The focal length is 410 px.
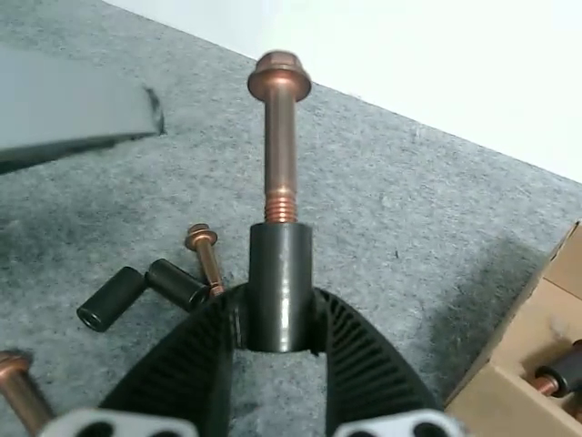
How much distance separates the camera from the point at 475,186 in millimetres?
371

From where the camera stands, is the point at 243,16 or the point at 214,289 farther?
the point at 243,16

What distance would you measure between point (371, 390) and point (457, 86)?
1.295 ft

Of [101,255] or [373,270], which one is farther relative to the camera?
[373,270]

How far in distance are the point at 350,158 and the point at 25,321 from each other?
0.27 m

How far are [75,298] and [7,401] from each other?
6.0cm

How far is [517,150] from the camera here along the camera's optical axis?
41.7cm

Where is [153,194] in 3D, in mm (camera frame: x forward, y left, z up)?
(296, 107, 18)

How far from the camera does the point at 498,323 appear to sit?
0.26m

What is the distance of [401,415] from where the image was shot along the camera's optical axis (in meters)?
0.08

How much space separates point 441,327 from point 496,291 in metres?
0.06

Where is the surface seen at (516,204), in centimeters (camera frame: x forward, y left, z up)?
(35.9, -18.7, 1.3)

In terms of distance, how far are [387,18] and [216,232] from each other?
287mm

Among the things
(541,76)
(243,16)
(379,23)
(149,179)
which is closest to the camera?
(149,179)

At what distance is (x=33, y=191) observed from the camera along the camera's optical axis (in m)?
0.28

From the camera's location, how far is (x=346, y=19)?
43.1 centimetres

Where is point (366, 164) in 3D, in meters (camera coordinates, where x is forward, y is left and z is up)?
(0.370, -0.059, 0.049)

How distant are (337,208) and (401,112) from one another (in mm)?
194

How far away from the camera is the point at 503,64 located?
15.13 inches

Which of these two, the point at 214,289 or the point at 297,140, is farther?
the point at 297,140

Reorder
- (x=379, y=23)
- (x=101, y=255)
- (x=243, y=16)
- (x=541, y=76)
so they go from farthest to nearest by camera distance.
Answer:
(x=243, y=16), (x=379, y=23), (x=541, y=76), (x=101, y=255)

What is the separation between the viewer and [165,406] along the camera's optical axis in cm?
7.8

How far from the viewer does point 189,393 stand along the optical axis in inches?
3.21
